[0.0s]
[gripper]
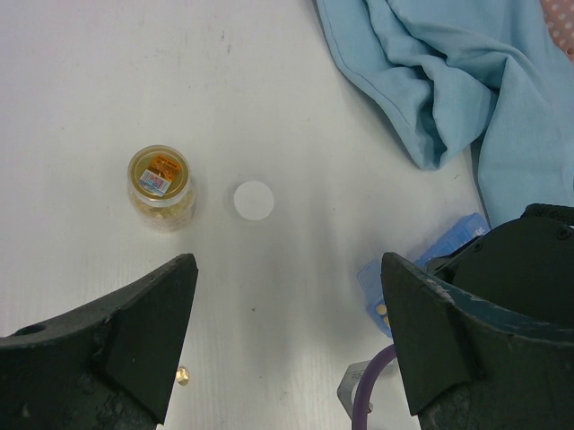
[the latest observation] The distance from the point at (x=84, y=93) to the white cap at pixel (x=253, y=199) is 18.2 centimeters.
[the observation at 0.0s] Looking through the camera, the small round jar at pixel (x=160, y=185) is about 22.8 centimeters away.
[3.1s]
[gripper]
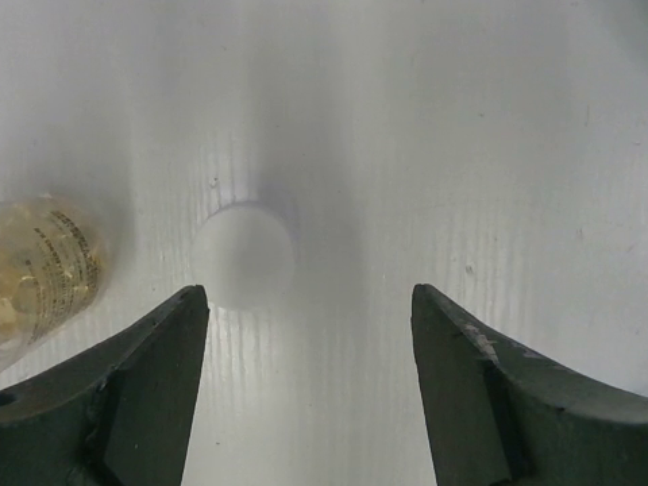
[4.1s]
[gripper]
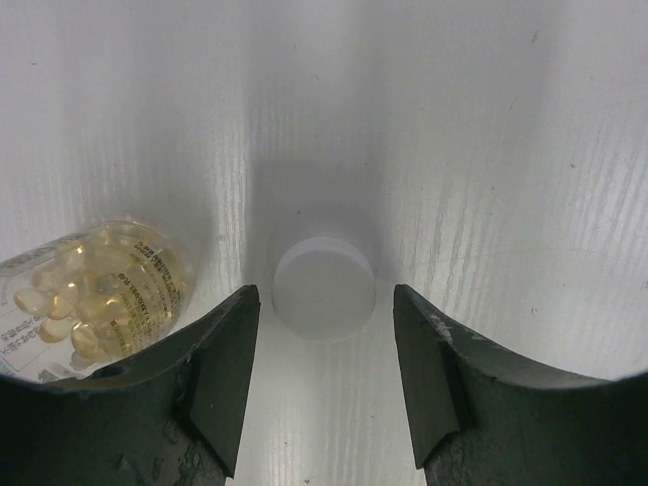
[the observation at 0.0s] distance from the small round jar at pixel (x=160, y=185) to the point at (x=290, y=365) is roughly 19.8 centimeters
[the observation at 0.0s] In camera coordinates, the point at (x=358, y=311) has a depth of 34.5 centimeters.
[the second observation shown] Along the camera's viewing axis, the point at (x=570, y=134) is 19.1 centimeters out.
